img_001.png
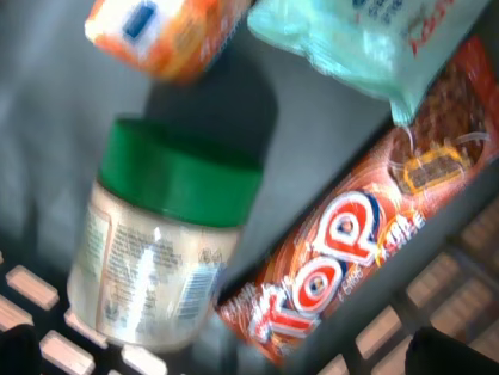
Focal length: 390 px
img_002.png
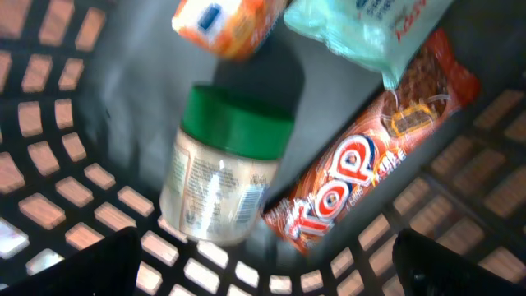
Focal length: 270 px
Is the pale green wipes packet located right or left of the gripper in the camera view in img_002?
right
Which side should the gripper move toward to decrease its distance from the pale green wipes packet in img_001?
right
